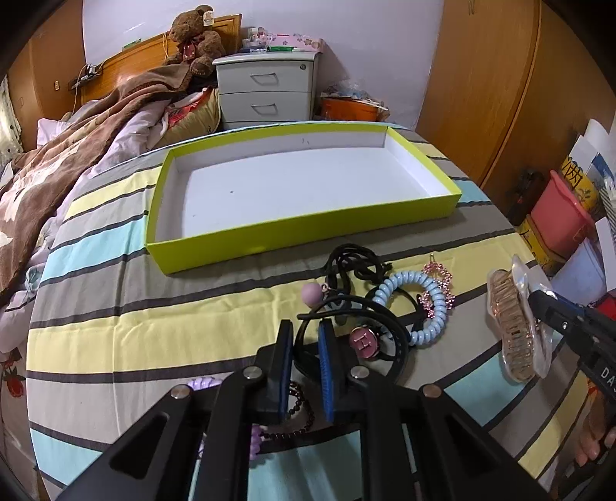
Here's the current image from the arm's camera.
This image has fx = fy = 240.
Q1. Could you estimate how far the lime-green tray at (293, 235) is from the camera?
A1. 16.8 cm

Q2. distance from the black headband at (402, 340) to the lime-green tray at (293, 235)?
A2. 10.2 cm

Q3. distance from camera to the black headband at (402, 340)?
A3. 12.8 cm

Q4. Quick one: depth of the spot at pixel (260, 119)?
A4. 85.9 cm

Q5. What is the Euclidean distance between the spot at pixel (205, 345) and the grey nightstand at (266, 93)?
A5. 97.2 cm

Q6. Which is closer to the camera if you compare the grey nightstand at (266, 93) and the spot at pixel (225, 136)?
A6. the spot at pixel (225, 136)

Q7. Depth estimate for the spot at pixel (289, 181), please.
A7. 22.5 cm

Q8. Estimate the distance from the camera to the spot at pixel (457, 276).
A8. 17.2 cm

